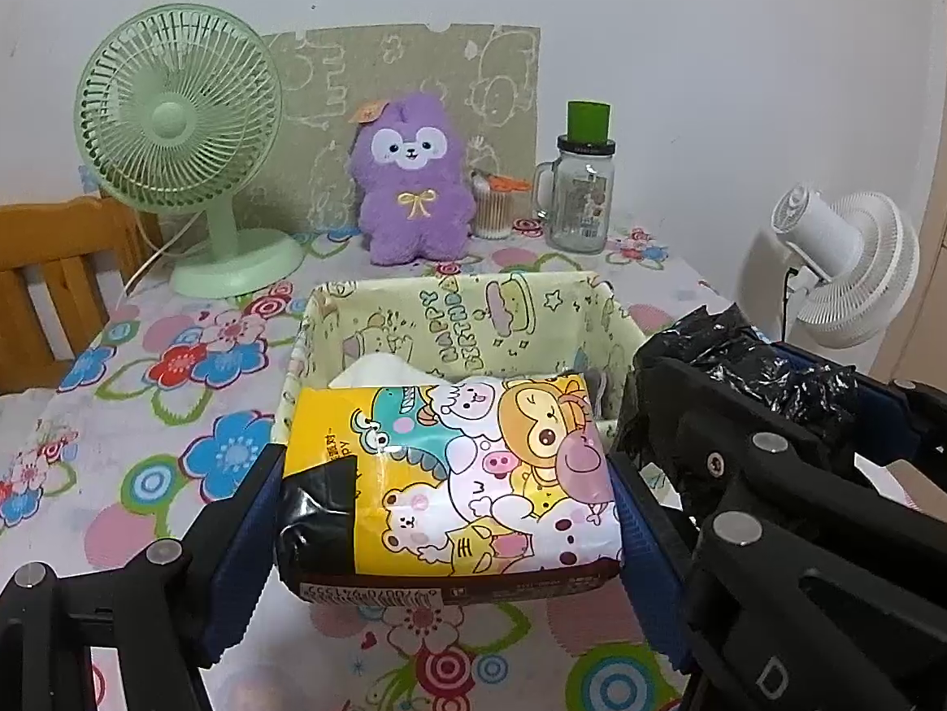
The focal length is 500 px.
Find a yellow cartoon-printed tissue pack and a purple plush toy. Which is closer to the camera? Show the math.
Yellow cartoon-printed tissue pack: pixel (471, 490), depth ≈ 10.0 cm
Purple plush toy: pixel (407, 159), depth ≈ 56.0 cm
Compare the depths: 10.0 < 56.0
Answer: yellow cartoon-printed tissue pack
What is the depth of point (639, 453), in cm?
12.8
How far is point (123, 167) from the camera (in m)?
0.398
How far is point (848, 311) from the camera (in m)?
0.592
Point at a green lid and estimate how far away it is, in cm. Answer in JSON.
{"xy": [588, 119], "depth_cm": 52.9}
